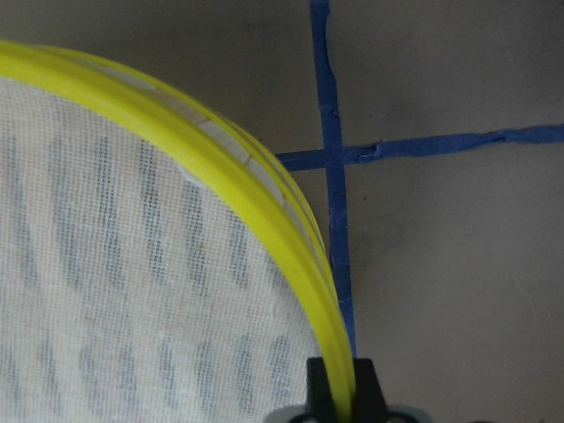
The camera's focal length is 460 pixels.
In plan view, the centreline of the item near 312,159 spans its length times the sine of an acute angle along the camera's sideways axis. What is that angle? 90°
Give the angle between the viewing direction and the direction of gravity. 14°
